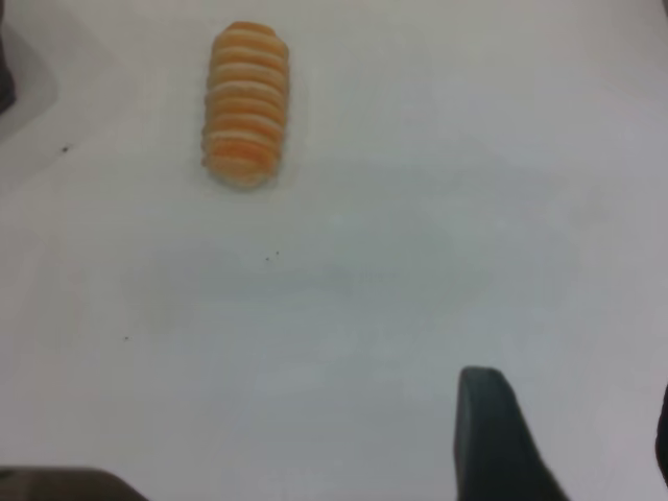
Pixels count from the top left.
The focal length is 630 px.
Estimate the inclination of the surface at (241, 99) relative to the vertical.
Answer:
Approximately 89°
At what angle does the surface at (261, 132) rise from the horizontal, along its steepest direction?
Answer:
Approximately 28°
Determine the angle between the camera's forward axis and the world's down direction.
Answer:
Approximately 27°
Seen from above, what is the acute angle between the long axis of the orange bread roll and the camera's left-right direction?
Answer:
Approximately 90°
